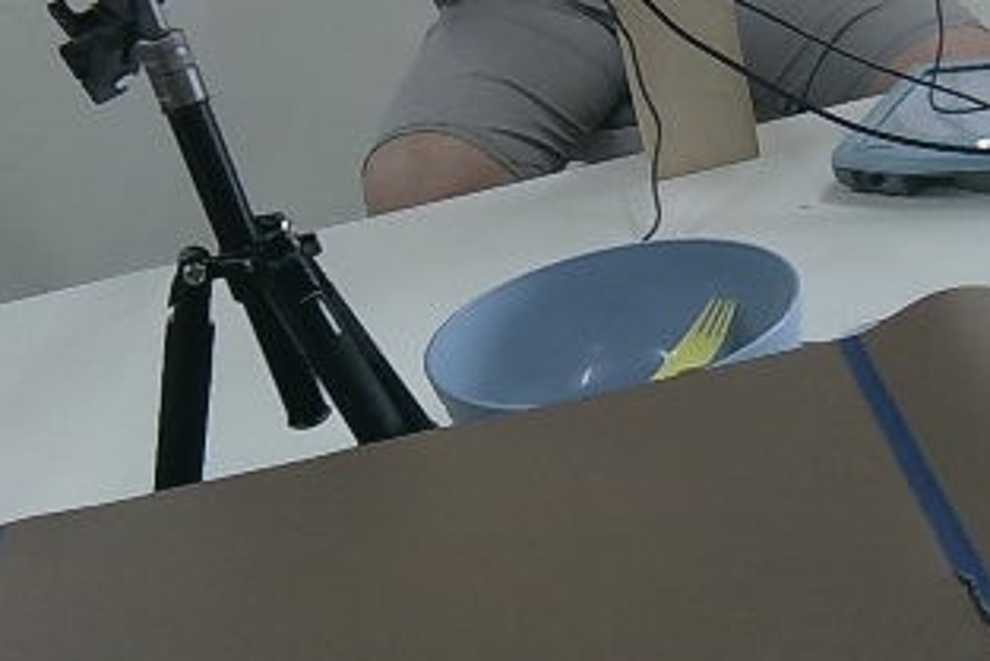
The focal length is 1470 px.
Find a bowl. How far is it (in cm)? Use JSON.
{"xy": [580, 327], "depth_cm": 82.3}
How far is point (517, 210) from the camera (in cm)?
123.0
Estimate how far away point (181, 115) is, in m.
0.663
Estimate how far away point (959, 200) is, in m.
1.029
